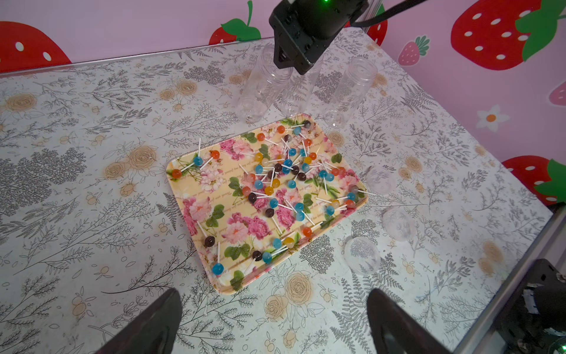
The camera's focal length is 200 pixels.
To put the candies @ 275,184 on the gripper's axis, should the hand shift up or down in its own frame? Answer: down
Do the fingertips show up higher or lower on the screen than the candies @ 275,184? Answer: lower
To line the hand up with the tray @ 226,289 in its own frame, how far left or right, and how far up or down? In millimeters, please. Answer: left 63, down 142
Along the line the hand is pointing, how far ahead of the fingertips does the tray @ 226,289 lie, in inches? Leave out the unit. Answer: 4.3
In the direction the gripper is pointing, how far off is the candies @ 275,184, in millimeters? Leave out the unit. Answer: 231
